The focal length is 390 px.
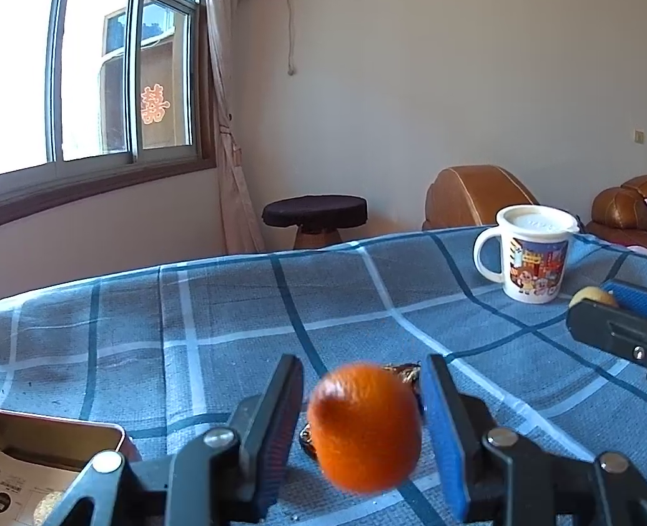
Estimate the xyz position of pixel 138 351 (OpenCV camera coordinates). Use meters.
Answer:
(-0.172, 0.080, 0.317)

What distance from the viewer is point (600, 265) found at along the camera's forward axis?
1.283ft

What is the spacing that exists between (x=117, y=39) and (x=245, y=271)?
68.97 inches

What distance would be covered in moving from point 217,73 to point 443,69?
4.673 feet

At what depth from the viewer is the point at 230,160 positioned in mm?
2311

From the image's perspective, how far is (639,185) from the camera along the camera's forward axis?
6.082 ft

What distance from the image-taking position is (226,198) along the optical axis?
2381 mm

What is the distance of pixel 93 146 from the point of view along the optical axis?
1416 millimetres

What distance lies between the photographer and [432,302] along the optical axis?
416mm

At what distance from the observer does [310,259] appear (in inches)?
17.09

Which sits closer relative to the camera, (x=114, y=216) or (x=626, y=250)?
(x=626, y=250)

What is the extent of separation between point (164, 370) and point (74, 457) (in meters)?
0.123

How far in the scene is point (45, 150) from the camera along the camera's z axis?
3.696 feet

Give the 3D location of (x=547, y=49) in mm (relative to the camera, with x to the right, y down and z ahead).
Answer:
(1452, -1451, 1932)

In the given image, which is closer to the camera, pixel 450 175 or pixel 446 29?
pixel 450 175

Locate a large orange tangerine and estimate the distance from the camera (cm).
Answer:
(366, 427), 10.1 cm

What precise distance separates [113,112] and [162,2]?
2.428 ft

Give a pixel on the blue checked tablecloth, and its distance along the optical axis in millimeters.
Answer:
[247, 315], 373 millimeters

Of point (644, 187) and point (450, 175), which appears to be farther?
point (644, 187)
